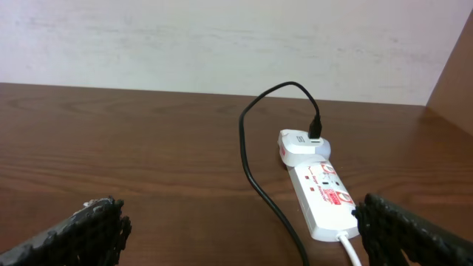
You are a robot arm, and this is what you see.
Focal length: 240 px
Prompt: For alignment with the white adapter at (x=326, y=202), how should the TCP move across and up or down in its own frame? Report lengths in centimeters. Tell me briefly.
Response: You'd move 11.2 centimeters right and 12.9 centimeters down.

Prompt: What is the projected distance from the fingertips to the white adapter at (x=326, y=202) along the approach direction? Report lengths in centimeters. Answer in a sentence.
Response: Projected onto the approach axis, the distance from the fingertips to the white adapter at (x=326, y=202) comes to 16.0 centimeters.

